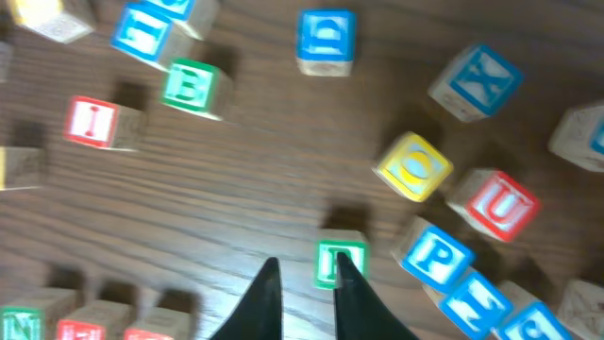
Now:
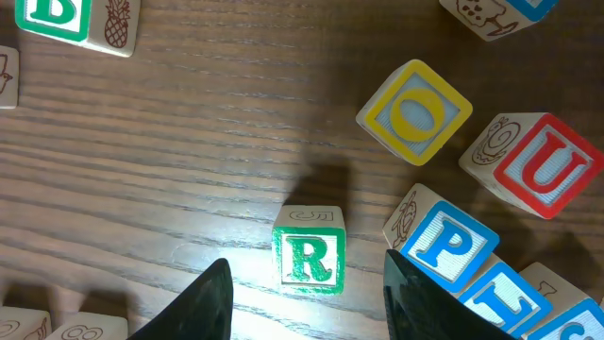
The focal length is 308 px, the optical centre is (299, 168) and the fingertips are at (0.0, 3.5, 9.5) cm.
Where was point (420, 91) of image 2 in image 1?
[416, 152]
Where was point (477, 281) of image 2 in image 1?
[459, 286]
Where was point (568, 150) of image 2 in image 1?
[514, 195]
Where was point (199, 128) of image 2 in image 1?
[263, 171]
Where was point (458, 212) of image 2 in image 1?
[444, 235]
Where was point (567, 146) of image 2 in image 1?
[514, 193]
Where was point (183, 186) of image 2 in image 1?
[246, 212]
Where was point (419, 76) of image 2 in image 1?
[414, 142]
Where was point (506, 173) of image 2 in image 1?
[474, 208]
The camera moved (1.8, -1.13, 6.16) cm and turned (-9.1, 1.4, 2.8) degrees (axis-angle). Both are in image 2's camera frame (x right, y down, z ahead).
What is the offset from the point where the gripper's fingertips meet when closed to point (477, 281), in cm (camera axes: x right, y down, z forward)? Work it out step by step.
Same point in image 1: (459, 286)
Lens distortion: small
Without the rotation = (459, 286) rotated by (9.1, -1.4, -2.8) degrees = (447, 224)
Disparity in y = 224 − 281 = -57 px
Pixels from centre = 224 − 168 = 56 px
Depth = (focal length × move down − pixels from centre × move ahead) ÷ disparity = (308 × (-1.13) − 56 × 6.16) ÷ (-57) = (-348.04 − 344.96) ÷ (-57) = -693 ÷ (-57) = 12.2 cm
Right of the camera = (x − centre x) × depth ÷ focal length = (477 − 299) × 12.2 ÷ 308 = 7.1 cm
Down from the camera = (y − centre y) × depth ÷ focal length = (281 − 168) × 12.2 ÷ 308 = 4.5 cm
From the fingertips = (right, down, depth) − fingertips = (7.1, 4.5, 12.2) − (0.0, 3.5, 9.5) = (7.1, 1.0, 2.7) cm
Would closing now pinch that exact spot? no
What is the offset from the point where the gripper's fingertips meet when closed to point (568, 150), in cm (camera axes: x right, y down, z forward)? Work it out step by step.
Same point in image 1: (514, 195)
Lens distortion: small
Without the rotation = (514, 195) rotated by (9.1, -1.4, -2.8) degrees = (503, 136)
Disparity in x = 503 − 568 = -65 px
Pixels from centre = 503 − 299 = 204 px
Depth = (focal length × move right − pixels from centre × move ahead) ÷ disparity = (308 × 1.8 − 204 × 6.16) ÷ (-65) = (554.4 − 1256.64) ÷ (-65) = -702.24 ÷ (-65) = 10.8 cm
Right of the camera ≈ 9.6 cm
Down from the camera ≈ -0.6 cm
From the fingertips = (right, down, depth) − fingertips = (9.6, -0.6, 10.8) − (0.0, 3.5, 9.5) = (9.6, -4.1, 1.3) cm
Would closing now pinch that exact spot? no
